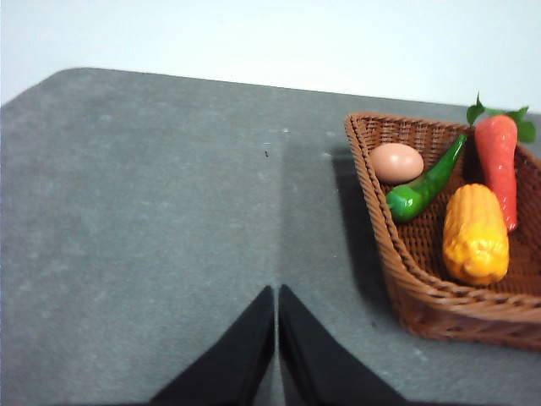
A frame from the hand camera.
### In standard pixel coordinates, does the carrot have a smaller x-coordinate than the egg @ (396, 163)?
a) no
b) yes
a)

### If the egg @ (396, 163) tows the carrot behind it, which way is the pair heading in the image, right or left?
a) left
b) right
a)

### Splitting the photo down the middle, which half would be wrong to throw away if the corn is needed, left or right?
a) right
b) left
a)

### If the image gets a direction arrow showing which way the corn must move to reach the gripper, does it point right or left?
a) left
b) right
a)

